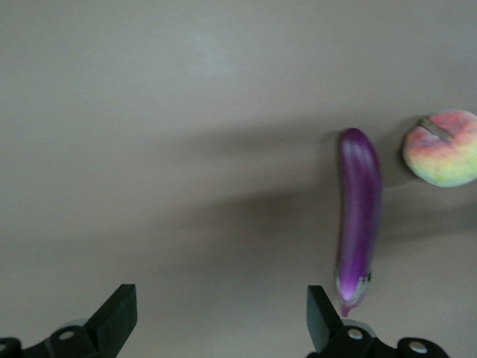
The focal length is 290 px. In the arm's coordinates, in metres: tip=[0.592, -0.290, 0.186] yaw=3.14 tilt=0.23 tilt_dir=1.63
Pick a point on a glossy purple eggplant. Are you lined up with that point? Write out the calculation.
Glossy purple eggplant: at (361, 180)
Where the gripper would land: (229, 184)
Offset right in the picture: about 0.146 m
Offset up in the picture: about 0.010 m
Picture right, in the arm's axes = (cos(yaw), sin(yaw)) = (cos(3.14), sin(3.14)) = (-1.000, 0.002)
Picture up, in the arm's axes = (-sin(yaw), cos(yaw)) = (-0.002, -1.000)
Move = offset right * picture right + offset up * picture up = 0.146 * (-1.000, 0.002) + 0.010 * (-0.002, -1.000) = (-0.146, -0.010) m
Target = tip + move = (0.592, -0.290) + (-0.146, -0.010) = (0.446, -0.300) m
Distance to move = sqrt((-0.146)^2 + (-0.010)^2) = 0.146 m
Lined up (within 0.02 m)? 0.146 >= 0.02, so no
